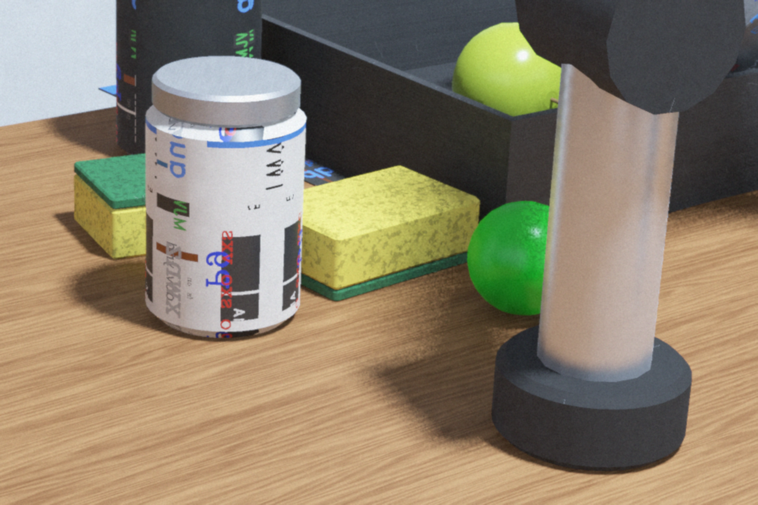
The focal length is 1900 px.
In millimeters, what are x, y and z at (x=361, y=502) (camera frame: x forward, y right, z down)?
(767, -7, 101)

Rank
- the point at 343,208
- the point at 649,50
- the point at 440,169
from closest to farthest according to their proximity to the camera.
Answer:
the point at 649,50 < the point at 343,208 < the point at 440,169

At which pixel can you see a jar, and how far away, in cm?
[224,196], 87.5 cm

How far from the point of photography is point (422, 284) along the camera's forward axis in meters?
0.982

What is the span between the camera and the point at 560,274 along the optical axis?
79.4 centimetres

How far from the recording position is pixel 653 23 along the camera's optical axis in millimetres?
731

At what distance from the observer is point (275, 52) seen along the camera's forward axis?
1162mm

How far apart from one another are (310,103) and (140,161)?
0.144 m

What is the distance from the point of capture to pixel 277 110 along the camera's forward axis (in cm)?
87.4

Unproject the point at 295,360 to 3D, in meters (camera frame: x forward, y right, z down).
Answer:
(0.888, -0.039, 0.051)

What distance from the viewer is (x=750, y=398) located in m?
0.874

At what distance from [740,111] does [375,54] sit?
0.299 metres

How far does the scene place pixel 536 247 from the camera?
91.7 centimetres

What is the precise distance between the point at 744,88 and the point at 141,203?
36.1 cm

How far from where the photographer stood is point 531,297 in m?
0.924

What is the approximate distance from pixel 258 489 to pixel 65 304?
8.18 inches

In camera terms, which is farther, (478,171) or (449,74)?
(449,74)

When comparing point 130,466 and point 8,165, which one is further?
point 8,165
